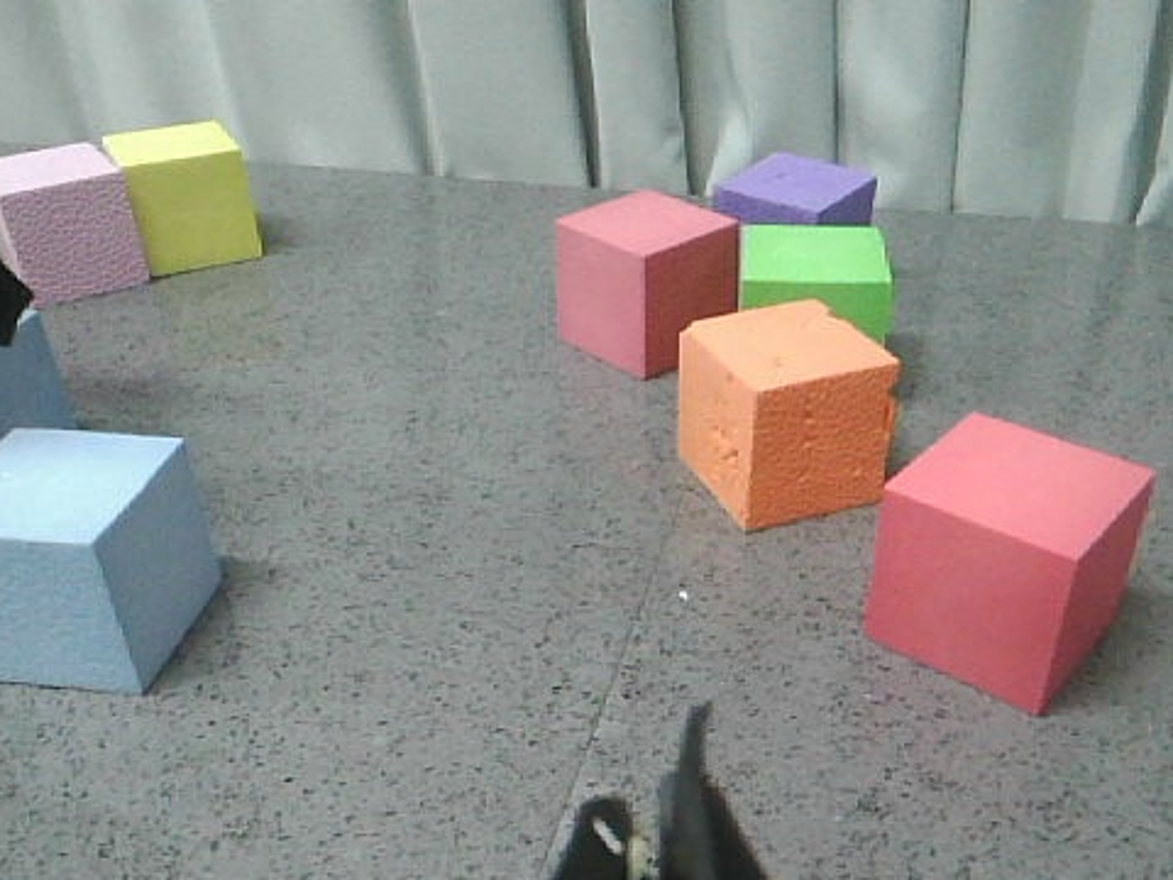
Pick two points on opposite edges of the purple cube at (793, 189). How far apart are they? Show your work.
True span ≈ 7.9 cm
Edges: (717, 189), (876, 189)
Apparent span = 876 - 717 = 159 px
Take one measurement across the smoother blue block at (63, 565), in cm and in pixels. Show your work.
True span ≈ 8.2 cm
Edges: (54, 684), (74, 431)
Apparent span = sqrt((74 - 54)^2 + (684 - 431)^2) = 254 px
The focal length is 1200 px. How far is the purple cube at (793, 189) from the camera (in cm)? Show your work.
Depth = focal length * true span / apparent span = 1200 * 7.9 / 159 = 59.6 cm
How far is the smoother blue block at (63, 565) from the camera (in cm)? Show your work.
Depth = focal length * true span / apparent span = 1200 * 8.2 / 254 = 38.7 cm
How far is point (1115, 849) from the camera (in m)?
0.329
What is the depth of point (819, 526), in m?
0.456
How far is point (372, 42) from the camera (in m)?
0.745
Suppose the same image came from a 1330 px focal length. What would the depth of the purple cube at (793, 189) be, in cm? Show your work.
Depth = focal length * true span / apparent span = 1330 * 7.9 / 159 = 66.1 cm
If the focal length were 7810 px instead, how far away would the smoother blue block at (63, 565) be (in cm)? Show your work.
Depth = focal length * true span / apparent span = 7810 * 8.2 / 254 = 252.1 cm
